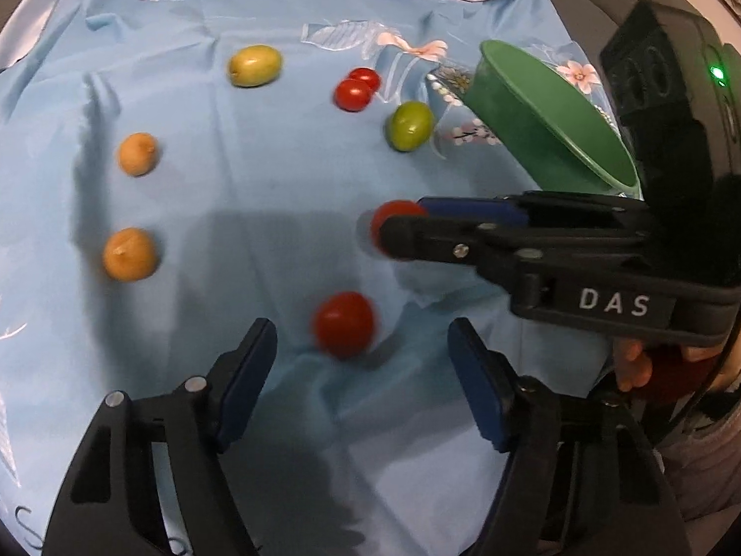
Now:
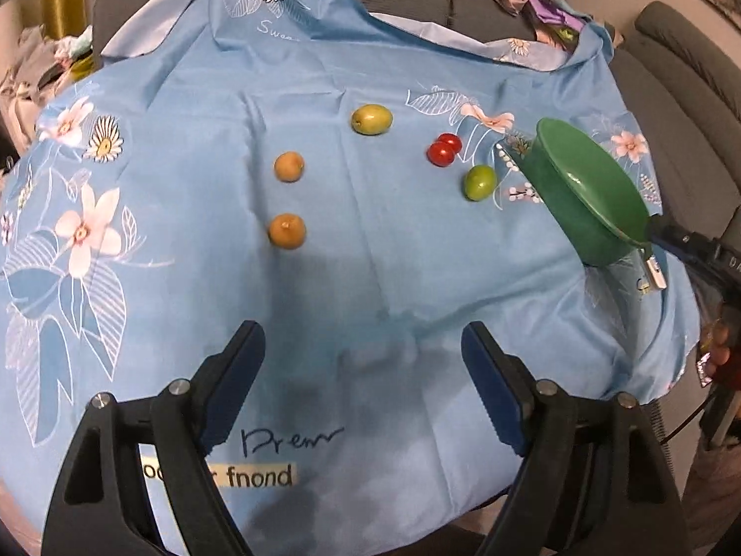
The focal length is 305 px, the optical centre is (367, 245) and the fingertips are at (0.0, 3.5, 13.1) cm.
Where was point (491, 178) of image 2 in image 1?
[426, 118]
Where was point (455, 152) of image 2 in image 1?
[372, 91]
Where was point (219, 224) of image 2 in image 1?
[54, 263]
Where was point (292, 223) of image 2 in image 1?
[128, 245]
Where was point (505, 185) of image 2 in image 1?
[446, 125]
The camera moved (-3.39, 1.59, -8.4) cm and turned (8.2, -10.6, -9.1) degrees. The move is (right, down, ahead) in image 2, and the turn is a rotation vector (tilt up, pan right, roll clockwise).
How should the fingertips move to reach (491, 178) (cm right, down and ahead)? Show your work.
Same point in image 1: (426, 118)
Lens distortion: small
With the camera's turn undone = (426, 118) rotated by (-8.2, 10.6, 9.1) degrees = (500, 176)
Shift in x = 500 - 491 = 9 px, too small to triangulate
Depth by eye: about 29.0 cm
Right of the camera: about 12.8 cm
Down from the camera: about -6.9 cm
Offset = (right, down, depth) - fingertips = (12.8, -6.9, 29.0) - (0.0, 3.5, 13.1) = (12.8, -10.4, 15.9) cm
Is that point where the fingertips would close? no
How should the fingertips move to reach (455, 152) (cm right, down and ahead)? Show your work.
Same point in image 1: (372, 91)
Lens distortion: small
With the camera's turn undone = (372, 91) rotated by (-8.2, 10.6, 9.1) degrees = (448, 146)
Shift in x = 448 - 455 = -7 px, too small to triangulate
Depth by eye: about 33.3 cm
Right of the camera: about 10.2 cm
Down from the camera: about -10.8 cm
Offset = (right, down, depth) - fingertips = (10.2, -10.8, 33.3) - (0.0, 3.5, 13.1) = (10.2, -14.3, 20.2) cm
Is that point where the fingertips would close? no
